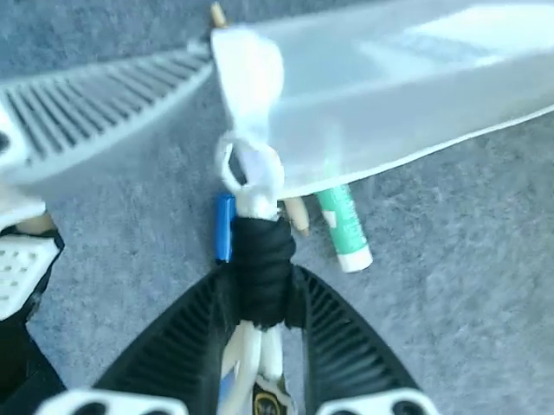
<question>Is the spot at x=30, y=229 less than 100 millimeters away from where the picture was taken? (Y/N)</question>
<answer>N</answer>
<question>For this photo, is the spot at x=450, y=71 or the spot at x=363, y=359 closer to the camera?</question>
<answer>the spot at x=363, y=359</answer>
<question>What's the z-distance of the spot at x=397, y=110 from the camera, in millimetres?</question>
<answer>239 millimeters</answer>
